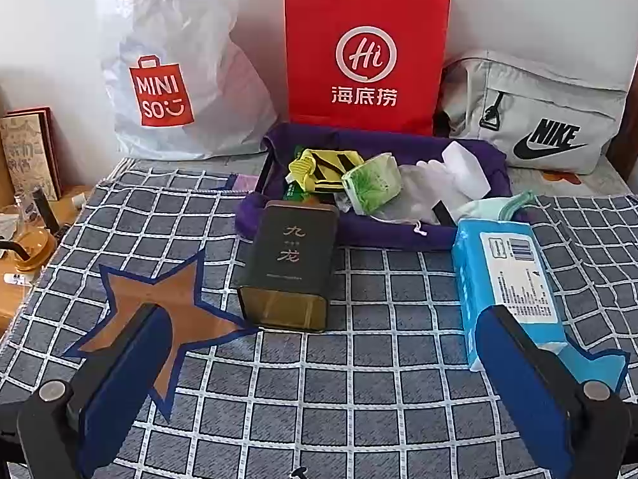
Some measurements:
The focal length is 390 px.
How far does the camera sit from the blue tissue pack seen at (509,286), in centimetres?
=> It's about 33.6 centimetres away.
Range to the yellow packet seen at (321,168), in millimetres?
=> I'd say 505 millimetres.
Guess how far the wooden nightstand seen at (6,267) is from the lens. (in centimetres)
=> About 58.5 centimetres.
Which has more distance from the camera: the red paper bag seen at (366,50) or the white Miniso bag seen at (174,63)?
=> The red paper bag lies farther out.
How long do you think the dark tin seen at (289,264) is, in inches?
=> I'd put the dark tin seen at (289,264) at 5.2 inches.
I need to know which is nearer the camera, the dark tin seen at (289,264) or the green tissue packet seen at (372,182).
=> The nearer one is the dark tin.
